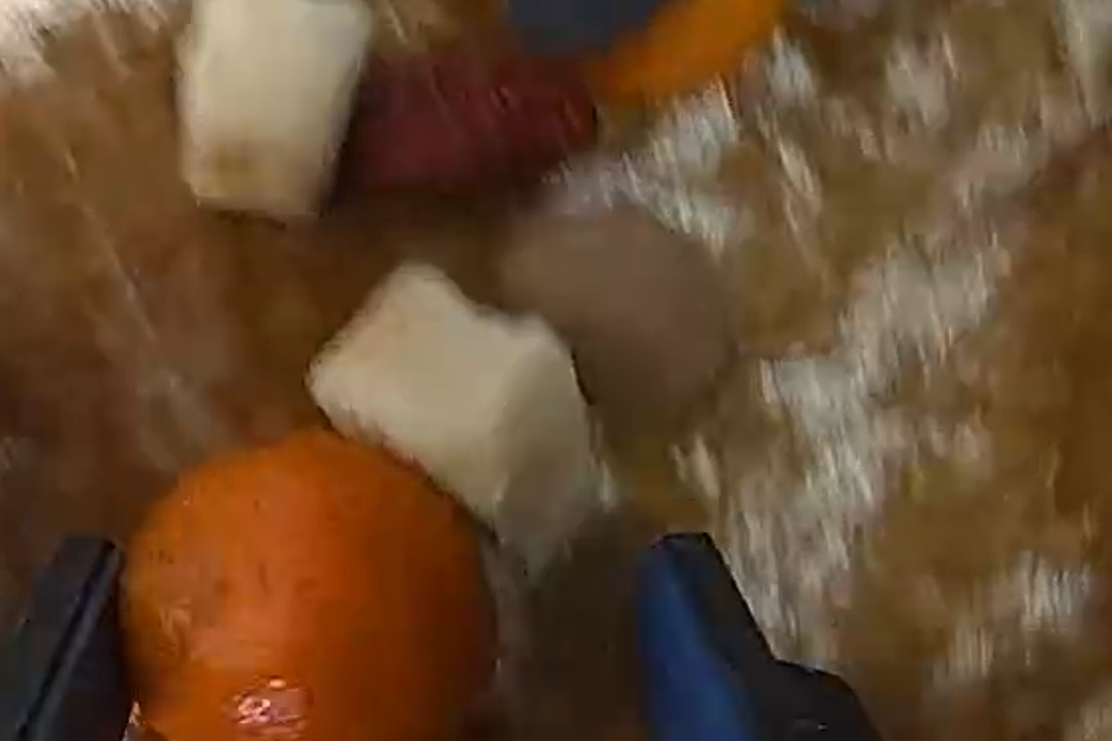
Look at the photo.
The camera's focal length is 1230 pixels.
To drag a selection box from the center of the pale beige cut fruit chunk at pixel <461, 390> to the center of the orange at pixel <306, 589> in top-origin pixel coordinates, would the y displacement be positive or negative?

Positive

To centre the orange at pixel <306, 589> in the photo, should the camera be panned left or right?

Left

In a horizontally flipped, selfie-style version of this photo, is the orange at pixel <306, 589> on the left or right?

Right

